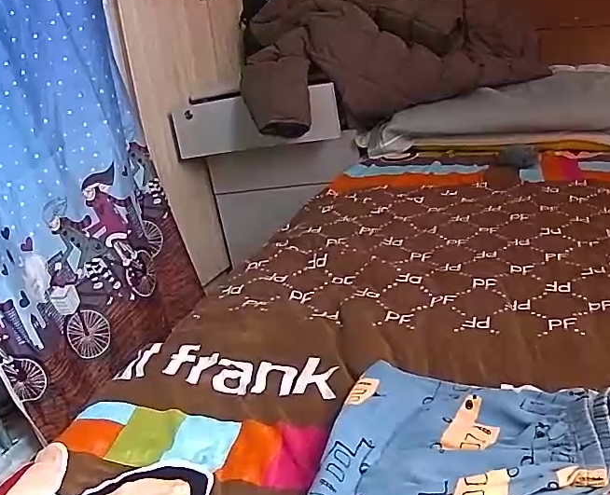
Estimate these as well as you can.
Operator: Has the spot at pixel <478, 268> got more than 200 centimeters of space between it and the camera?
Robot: no
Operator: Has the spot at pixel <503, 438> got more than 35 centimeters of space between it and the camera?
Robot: yes
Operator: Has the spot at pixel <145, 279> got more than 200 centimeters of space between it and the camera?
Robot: no
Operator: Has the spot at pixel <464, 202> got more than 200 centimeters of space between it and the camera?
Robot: no
